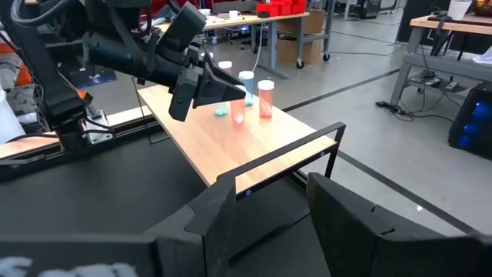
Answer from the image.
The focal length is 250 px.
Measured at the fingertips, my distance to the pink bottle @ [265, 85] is 32.1 cm.
